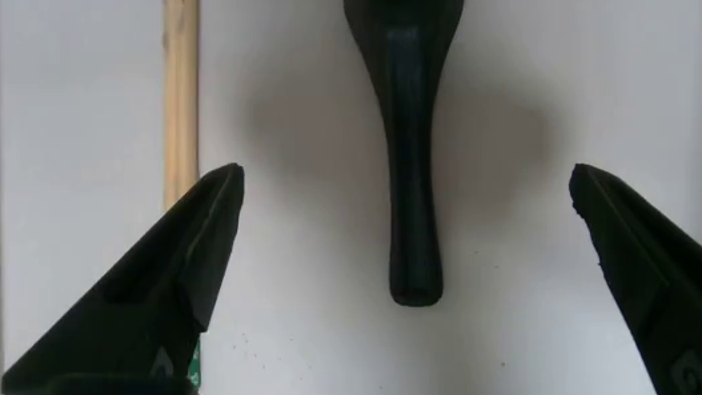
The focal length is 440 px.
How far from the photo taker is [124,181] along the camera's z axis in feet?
0.638

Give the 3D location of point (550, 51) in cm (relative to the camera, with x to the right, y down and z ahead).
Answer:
(8.1, -6.0, 17.1)

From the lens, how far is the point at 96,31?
0.625 feet

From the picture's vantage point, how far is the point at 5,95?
0.200 m

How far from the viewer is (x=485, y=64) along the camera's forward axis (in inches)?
6.86

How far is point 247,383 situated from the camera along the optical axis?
0.195 metres

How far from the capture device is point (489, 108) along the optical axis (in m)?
0.175

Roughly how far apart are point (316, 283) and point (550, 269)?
98 mm

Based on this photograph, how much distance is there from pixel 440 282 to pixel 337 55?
102mm

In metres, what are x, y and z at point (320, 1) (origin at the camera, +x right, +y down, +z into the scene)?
(-0.012, -0.081, 0.178)

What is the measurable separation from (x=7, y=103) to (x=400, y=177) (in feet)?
0.583

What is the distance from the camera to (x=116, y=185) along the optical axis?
19.5cm

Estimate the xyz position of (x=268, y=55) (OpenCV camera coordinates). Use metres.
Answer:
(-0.034, -0.060, 0.182)

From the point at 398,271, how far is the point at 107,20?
0.534 ft

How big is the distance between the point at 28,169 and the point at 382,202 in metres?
0.158

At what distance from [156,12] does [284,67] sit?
0.060m

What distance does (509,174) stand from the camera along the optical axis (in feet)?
0.579

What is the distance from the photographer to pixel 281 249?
188 millimetres
